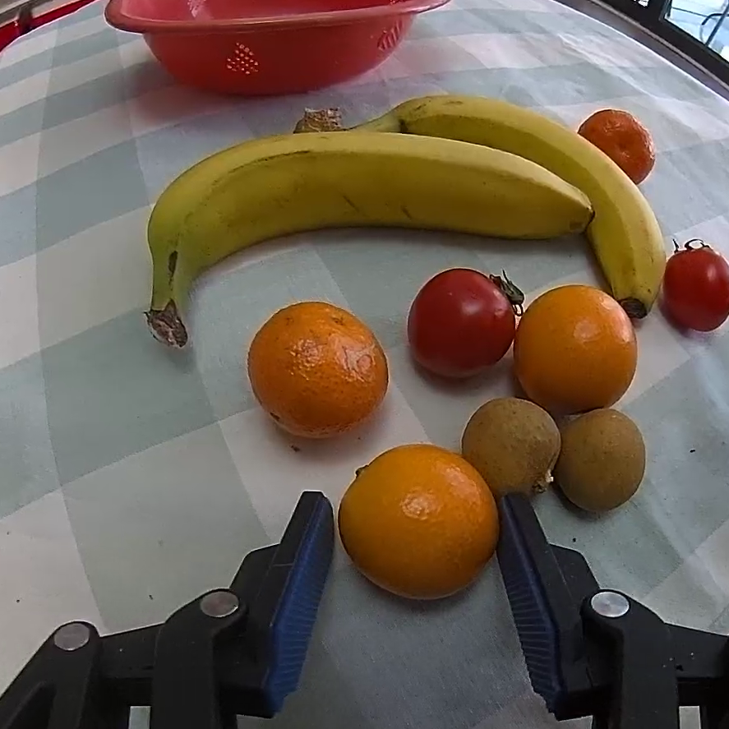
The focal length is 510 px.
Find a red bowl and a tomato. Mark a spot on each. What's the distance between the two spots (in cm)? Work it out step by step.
Red bowl: pixel (256, 20), depth ≈ 16.5 cm
Tomato: pixel (462, 313), depth ≈ 14.2 cm
Difference in the image plane ≈ 15.1 cm
Depth difference = 16.5 - 14.2 = 2.3 cm
Straight-line distance = sqrt(difference in the image plane^2 + depth difference^2) = sqrt(15.1^2 + 2.3^2) = 15.3 cm
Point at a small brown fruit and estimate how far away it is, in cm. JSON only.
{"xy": [603, 454], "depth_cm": 12.7}
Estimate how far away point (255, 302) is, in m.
0.164
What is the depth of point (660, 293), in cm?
18.9
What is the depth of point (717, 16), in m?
1.579
